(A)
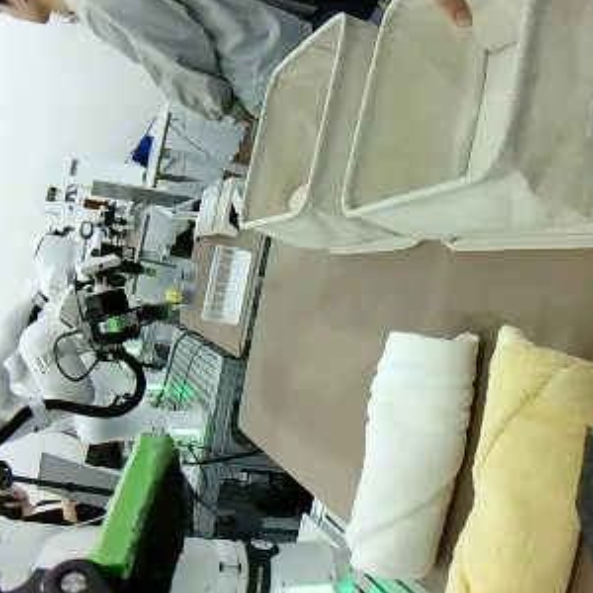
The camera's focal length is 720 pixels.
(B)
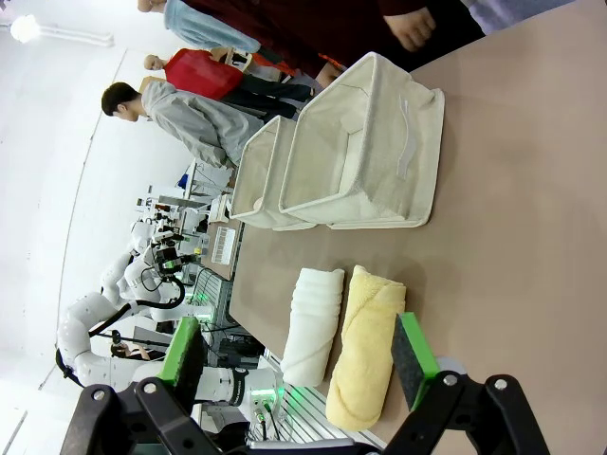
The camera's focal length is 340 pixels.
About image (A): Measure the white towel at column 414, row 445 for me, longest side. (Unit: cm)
20.6 cm.
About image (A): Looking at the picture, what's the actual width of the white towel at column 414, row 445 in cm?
8.2 cm.
